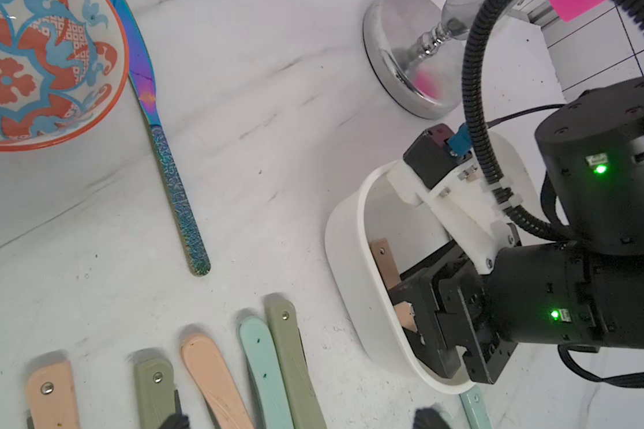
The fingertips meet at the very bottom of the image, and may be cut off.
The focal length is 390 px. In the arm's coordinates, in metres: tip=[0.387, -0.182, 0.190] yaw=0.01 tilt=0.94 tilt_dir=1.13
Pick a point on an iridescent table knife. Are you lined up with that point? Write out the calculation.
Iridescent table knife: pixel (142, 79)
Where the gripper would land if lowered straight down: (145, 387)
Error right in the image ≈ -0.024 m
Error up in the image ≈ 0.194 m
Image right, in the arm's axes = (cos(yaw), sin(yaw)) = (cos(0.01), sin(0.01)) = (1.000, 0.010)
Image up, in the arm's axes = (-sin(yaw), cos(yaw)) = (-0.010, 1.000)
Move = error right × image right + error up × image up = -0.024 × (1.000, 0.010) + 0.194 × (-0.010, 1.000) = (-0.026, 0.194) m
New position = tip + move = (0.387, -0.182) + (-0.026, 0.194) = (0.361, 0.012) m
Distance to move = √((-0.026)² + 0.194²) = 0.196 m
Lined up (within 0.02 m)? 0.196 ≥ 0.02, so no
